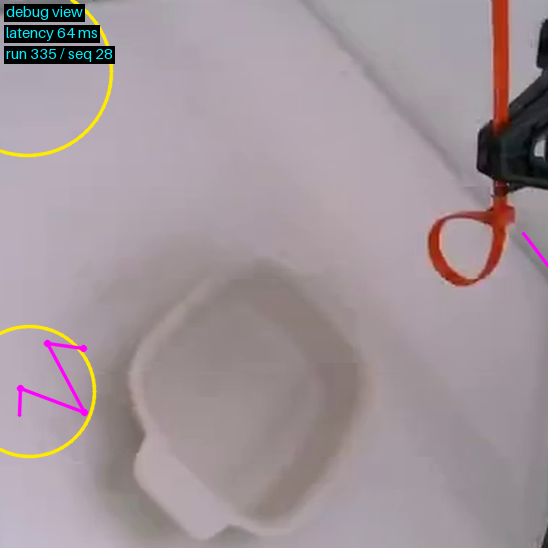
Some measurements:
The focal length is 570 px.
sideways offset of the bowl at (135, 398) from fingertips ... Left by 7.0 cm.
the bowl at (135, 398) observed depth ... 29.8 cm.
